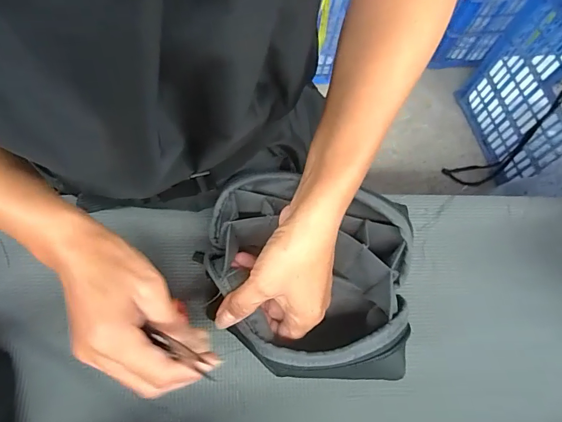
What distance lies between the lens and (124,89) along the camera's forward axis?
155mm

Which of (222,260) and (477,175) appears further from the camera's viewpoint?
(477,175)

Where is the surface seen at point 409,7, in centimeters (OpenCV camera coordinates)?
(8.0, -12.7, 25.2)

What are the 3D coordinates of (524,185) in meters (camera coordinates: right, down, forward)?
(0.791, -0.084, 1.350)

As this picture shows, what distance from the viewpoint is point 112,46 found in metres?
0.134

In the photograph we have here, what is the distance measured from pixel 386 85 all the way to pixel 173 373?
0.224 m

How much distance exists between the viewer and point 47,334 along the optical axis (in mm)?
334

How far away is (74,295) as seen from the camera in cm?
22.5

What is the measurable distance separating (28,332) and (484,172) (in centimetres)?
154.0

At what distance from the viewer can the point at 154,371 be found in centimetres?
21.5

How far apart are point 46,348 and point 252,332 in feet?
0.653

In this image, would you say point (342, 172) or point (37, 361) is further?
point (37, 361)

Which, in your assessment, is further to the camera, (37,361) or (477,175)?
(477,175)

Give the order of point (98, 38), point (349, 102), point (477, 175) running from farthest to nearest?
1. point (477, 175)
2. point (349, 102)
3. point (98, 38)

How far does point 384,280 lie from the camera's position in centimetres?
30.7

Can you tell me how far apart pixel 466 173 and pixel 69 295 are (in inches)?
59.35

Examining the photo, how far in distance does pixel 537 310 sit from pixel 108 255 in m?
0.401

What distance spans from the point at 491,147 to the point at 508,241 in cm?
121.7

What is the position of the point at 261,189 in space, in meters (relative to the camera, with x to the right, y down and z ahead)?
(-0.018, -0.019, 0.342)

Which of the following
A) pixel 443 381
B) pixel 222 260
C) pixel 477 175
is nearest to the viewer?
pixel 222 260

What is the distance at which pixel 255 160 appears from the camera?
36.4cm

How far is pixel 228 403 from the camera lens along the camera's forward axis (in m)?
0.339

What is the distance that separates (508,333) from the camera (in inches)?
15.18
